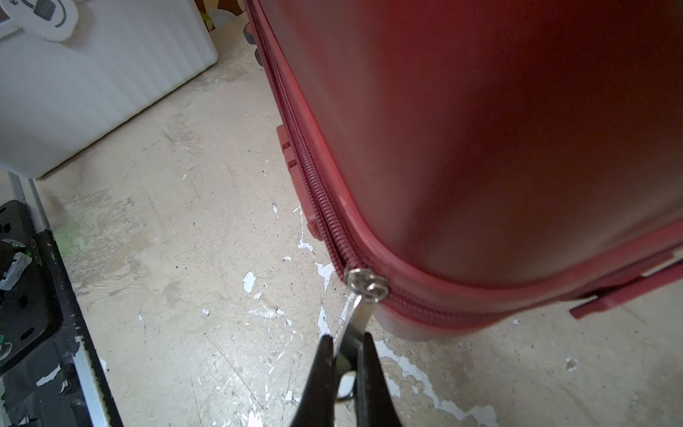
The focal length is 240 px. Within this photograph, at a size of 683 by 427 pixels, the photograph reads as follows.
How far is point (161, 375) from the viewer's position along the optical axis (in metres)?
0.19

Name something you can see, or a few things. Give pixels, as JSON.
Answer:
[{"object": "zipper", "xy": [321, 207]}]

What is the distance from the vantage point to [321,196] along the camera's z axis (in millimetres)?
99

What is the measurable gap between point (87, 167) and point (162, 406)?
31.5cm

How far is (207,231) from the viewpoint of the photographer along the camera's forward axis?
0.836 ft

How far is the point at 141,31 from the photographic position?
1.022 feet

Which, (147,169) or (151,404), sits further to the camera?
(147,169)

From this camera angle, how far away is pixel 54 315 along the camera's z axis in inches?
8.80

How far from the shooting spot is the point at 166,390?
0.19 meters

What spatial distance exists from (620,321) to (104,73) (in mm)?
579

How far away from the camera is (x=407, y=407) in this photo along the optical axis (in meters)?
0.17

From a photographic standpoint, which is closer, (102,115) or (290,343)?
(290,343)

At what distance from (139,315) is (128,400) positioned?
6.2cm

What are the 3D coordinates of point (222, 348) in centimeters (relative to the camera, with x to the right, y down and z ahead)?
(-9.7, 10.5, 19.9)

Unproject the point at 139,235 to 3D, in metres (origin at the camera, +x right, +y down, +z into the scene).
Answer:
(-0.219, 0.023, 0.263)

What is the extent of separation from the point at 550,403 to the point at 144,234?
1.252 feet

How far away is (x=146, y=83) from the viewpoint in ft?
1.14

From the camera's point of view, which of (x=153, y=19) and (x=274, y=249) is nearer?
(x=274, y=249)
